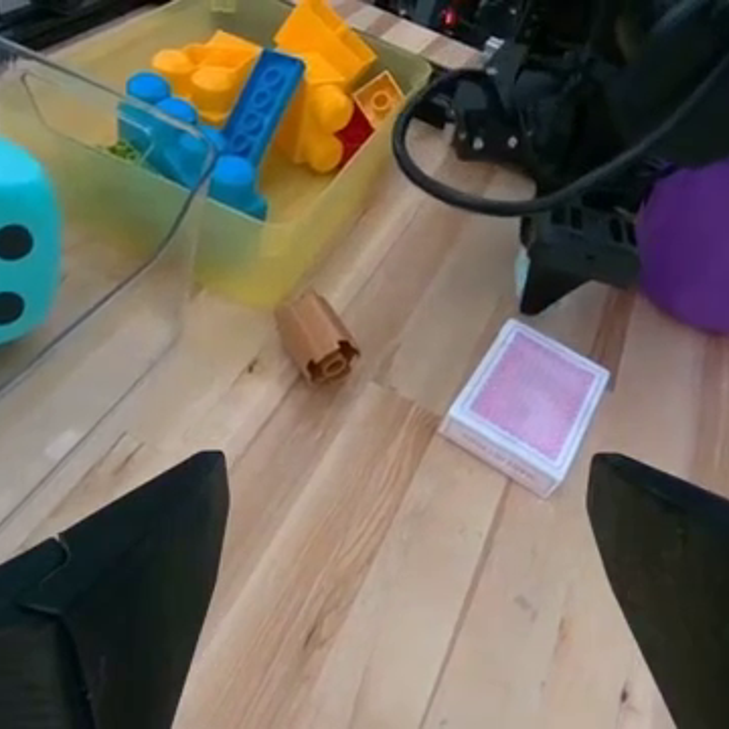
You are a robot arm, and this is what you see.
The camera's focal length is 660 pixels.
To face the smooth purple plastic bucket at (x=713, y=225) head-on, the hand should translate 20.4 centimeters right and 0.4 centimeters up.
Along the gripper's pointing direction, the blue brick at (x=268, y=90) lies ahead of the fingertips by 36.6 centimeters.
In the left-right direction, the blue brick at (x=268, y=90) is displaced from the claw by 6.9 centimeters left.
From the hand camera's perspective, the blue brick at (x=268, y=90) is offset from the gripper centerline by 8.2 centimeters up.
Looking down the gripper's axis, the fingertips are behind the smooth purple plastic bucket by 30.4 centimeters.
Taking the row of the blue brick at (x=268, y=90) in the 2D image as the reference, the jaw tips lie below it.
